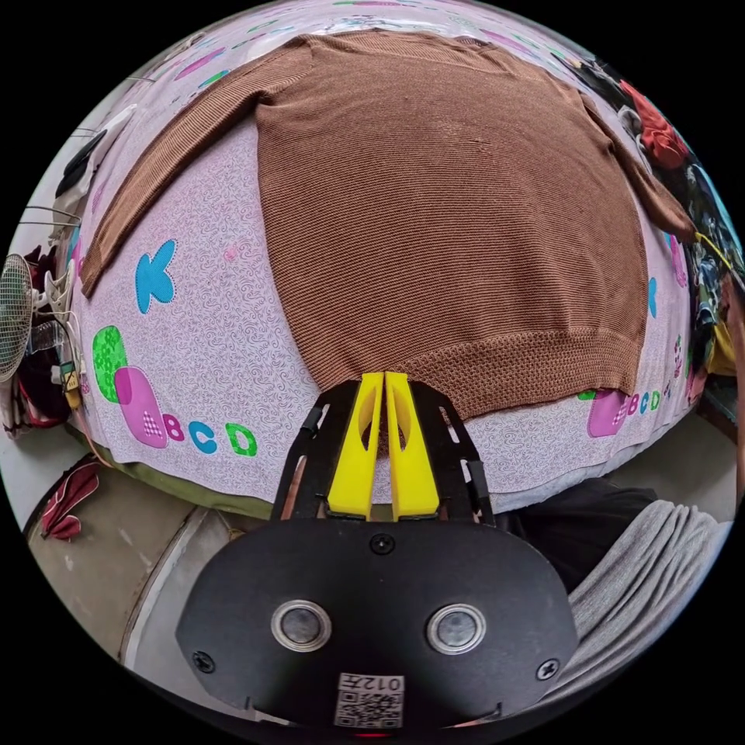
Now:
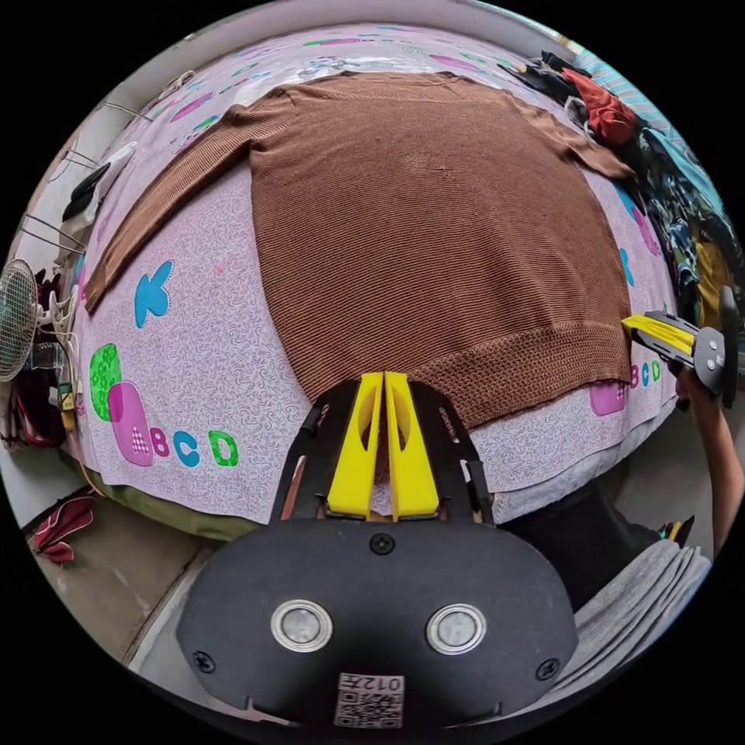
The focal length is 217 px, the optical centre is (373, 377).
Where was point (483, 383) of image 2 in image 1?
[488, 376]
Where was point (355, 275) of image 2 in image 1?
[369, 248]
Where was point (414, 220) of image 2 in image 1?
[441, 192]
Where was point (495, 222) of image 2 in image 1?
[528, 210]
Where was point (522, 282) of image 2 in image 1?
[546, 278]
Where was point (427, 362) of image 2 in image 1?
[436, 349]
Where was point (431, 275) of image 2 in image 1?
[453, 257]
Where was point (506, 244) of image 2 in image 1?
[536, 235]
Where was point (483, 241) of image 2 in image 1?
[512, 228]
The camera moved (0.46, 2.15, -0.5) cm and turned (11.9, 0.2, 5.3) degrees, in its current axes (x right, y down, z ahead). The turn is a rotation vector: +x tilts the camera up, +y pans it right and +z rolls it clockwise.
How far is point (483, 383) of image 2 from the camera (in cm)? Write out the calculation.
Match in image 1: (488, 376)
Lens distortion: too large to triangulate
Estimated depth ≈ 18.4 cm
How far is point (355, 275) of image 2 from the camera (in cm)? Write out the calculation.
Match in image 1: (369, 248)
Lens distortion: too large to triangulate
Estimated depth ≈ 17.5 cm
